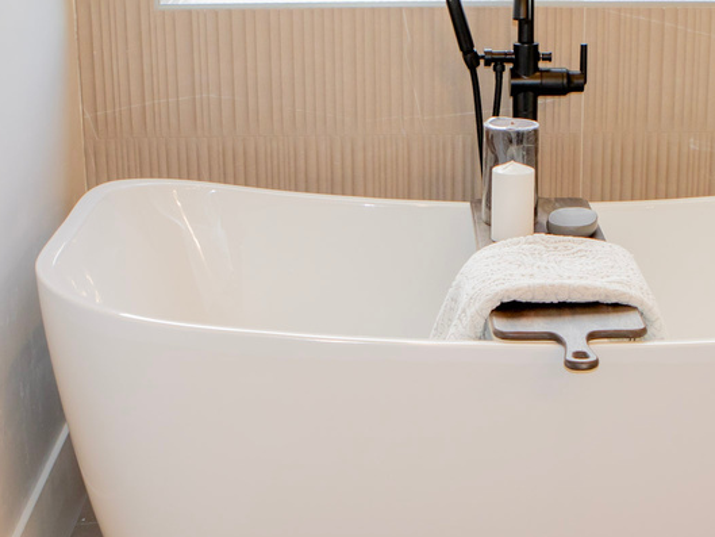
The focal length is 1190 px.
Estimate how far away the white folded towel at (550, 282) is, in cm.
187.8
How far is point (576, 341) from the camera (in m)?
1.75
